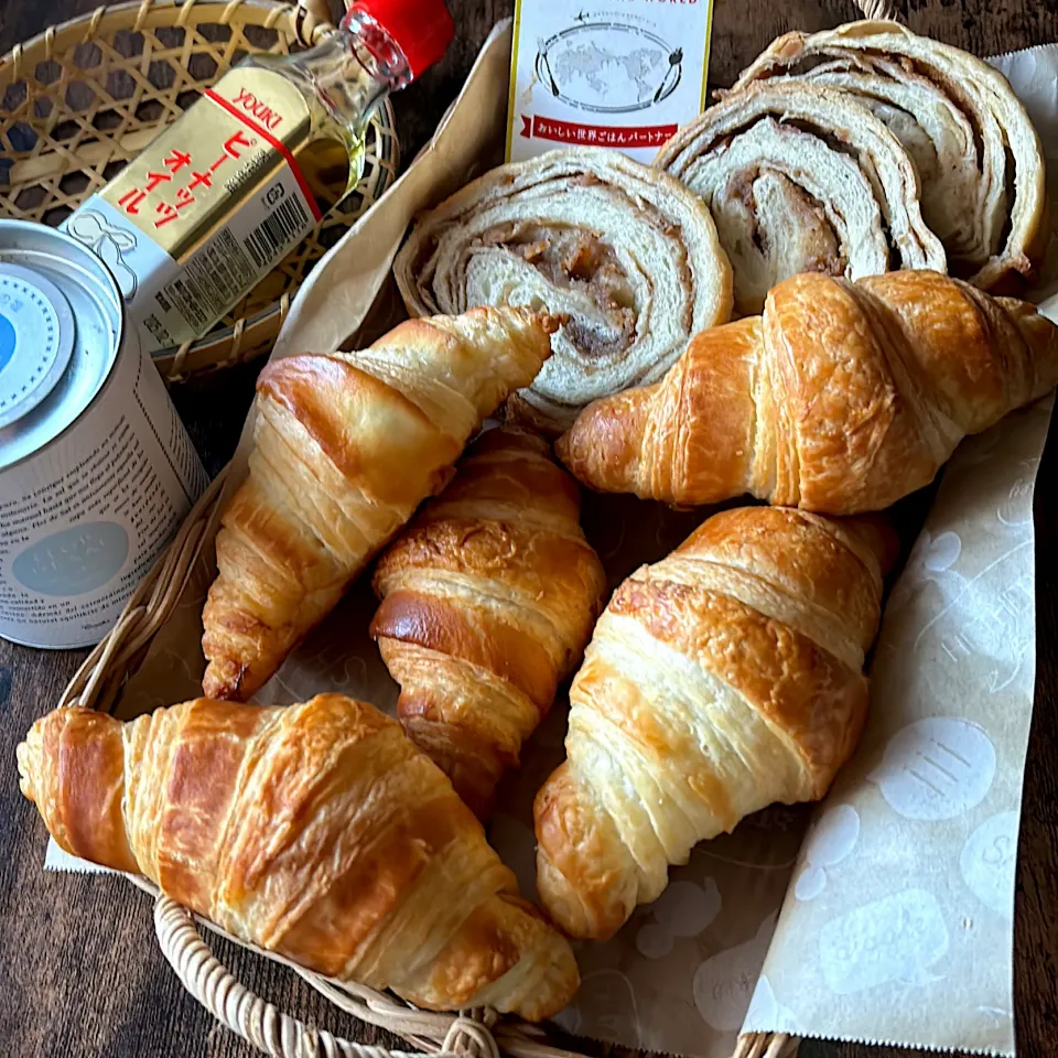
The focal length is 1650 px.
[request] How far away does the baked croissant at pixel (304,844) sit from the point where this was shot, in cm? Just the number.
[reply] 35.9
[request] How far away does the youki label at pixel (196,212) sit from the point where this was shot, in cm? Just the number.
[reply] 45.8
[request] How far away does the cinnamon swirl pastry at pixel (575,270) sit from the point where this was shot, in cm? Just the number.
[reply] 45.8
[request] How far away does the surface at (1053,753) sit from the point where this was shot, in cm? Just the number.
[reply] 42.1
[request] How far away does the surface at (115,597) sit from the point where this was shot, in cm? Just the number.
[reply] 41.8
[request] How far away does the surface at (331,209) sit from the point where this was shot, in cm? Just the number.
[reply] 49.4
